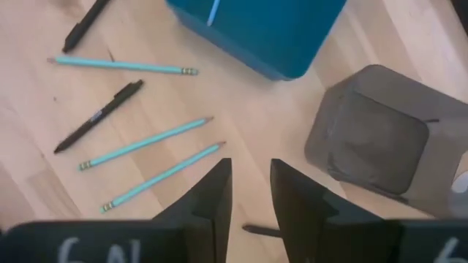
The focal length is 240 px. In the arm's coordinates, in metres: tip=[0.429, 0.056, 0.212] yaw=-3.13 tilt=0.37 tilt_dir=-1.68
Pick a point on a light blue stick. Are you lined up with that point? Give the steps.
Light blue stick: at (67, 61)
Where the gripper would land: (233, 144)
Offset right in the image ≈ -0.216 m
Offset up in the image ≈ 0.110 m
Image right, in the arm's axes = (cos(yaw), sin(yaw)) = (cos(-3.13), sin(-3.13)) = (-1.000, -0.012)
Image up, in the arm's axes = (-sin(yaw), cos(yaw)) = (0.012, -1.000)
Move = offset right * image right + offset up * image up = -0.216 * (-1.000, -0.012) + 0.110 * (0.012, -1.000) = (0.217, -0.107) m
Goal = tip + move = (0.429, 0.056) + (0.217, -0.107) = (0.646, -0.051) m
Distance to move = sqrt(0.217^2 + (-0.107)^2) = 0.242 m
Lined up (within 0.02 m)? 0.242 >= 0.02, so no
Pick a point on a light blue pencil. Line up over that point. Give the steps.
Light blue pencil: at (119, 200)
Where the gripper would land: (233, 144)
Offset right in the image ≈ -0.154 m
Offset up in the image ≈ -0.075 m
Image right, in the arm's axes = (cos(yaw), sin(yaw)) = (cos(-3.13), sin(-3.13)) = (-1.000, -0.012)
Image up, in the arm's axes = (-sin(yaw), cos(yaw)) = (0.012, -1.000)
Move = offset right * image right + offset up * image up = -0.154 * (-1.000, -0.012) + (-0.075) * (0.012, -1.000) = (0.153, 0.077) m
Goal = tip + move = (0.429, 0.056) + (0.153, 0.077) = (0.582, 0.133) m
Distance to move = sqrt(0.153^2 + 0.077^2) = 0.171 m
Already lined up (within 0.02 m)? 0.171 >= 0.02, so no
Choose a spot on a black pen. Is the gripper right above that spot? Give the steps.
Black pen: at (129, 90)
Where the gripper would land: (233, 144)
Offset right in the image ≈ -0.138 m
Offset up in the image ≈ 0.072 m
Image right, in the arm's axes = (cos(yaw), sin(yaw)) = (cos(-3.13), sin(-3.13)) = (-1.000, -0.012)
Image up, in the arm's axes = (-sin(yaw), cos(yaw)) = (0.012, -1.000)
Move = offset right * image right + offset up * image up = -0.138 * (-1.000, -0.012) + 0.072 * (0.012, -1.000) = (0.139, -0.070) m
Goal = tip + move = (0.429, 0.056) + (0.139, -0.070) = (0.568, -0.014) m
Distance to move = sqrt(0.139^2 + (-0.070)^2) = 0.156 m
Lined up (within 0.02 m)? 0.156 >= 0.02, so no
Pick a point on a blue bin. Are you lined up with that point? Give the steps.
Blue bin: at (270, 32)
Where the gripper would land: (233, 144)
Offset right in the image ≈ 0.052 m
Offset up in the image ≈ 0.157 m
Image right, in the arm's axes = (cos(yaw), sin(yaw)) = (cos(-3.13), sin(-3.13)) = (-1.000, -0.012)
Image up, in the arm's axes = (-sin(yaw), cos(yaw)) = (0.012, -1.000)
Move = offset right * image right + offset up * image up = 0.052 * (-1.000, -0.012) + 0.157 * (0.012, -1.000) = (-0.050, -0.158) m
Goal = tip + move = (0.429, 0.056) + (-0.050, -0.158) = (0.379, -0.102) m
Distance to move = sqrt((-0.050)^2 + (-0.158)^2) = 0.166 m
Lined up (within 0.02 m)? 0.166 >= 0.02, so no
